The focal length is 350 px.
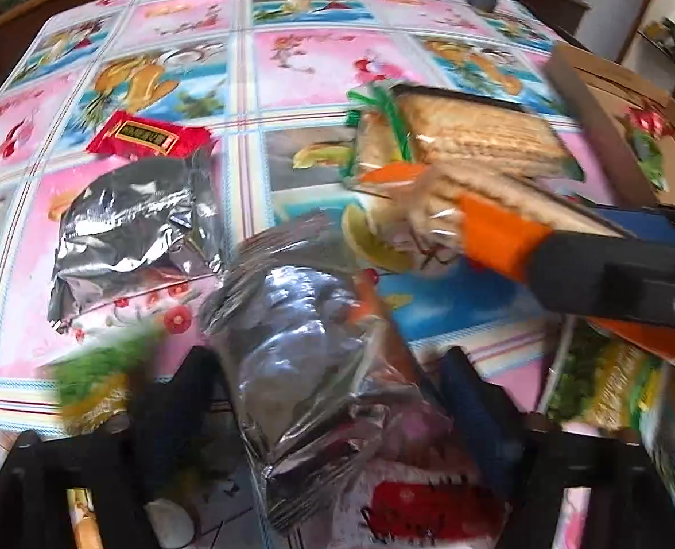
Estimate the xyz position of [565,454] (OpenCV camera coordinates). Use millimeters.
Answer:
(51, 41, 60)

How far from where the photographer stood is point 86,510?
0.280 ft

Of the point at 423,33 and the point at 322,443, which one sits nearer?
the point at 322,443

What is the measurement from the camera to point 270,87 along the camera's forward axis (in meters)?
0.207

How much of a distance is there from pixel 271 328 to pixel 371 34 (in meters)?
0.293

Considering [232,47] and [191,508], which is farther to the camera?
[232,47]

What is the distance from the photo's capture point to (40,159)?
164 millimetres

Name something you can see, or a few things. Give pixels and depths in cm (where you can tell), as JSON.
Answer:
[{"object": "crumpled silver foil bag", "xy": [305, 357], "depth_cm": 8.7}, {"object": "red-and-white packet", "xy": [415, 511], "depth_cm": 10.1}, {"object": "small red packet", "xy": [145, 138], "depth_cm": 15.2}, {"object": "fruit-print tablecloth", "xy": [305, 58], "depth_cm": 23.0}, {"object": "cardboard box", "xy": [674, 155]}, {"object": "green snack bag", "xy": [99, 379], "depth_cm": 9.5}]

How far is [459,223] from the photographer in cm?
8.3

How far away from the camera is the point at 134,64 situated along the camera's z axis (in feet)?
0.727

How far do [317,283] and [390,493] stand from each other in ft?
0.254

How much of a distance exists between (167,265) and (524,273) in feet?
0.391

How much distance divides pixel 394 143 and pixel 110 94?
0.219 meters

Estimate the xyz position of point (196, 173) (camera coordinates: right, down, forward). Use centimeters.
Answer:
(-6.1, -4.3, 14.0)

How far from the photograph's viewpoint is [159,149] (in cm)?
15.1

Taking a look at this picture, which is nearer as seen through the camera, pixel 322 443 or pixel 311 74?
pixel 322 443

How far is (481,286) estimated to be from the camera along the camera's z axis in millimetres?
149

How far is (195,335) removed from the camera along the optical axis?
0.416 feet
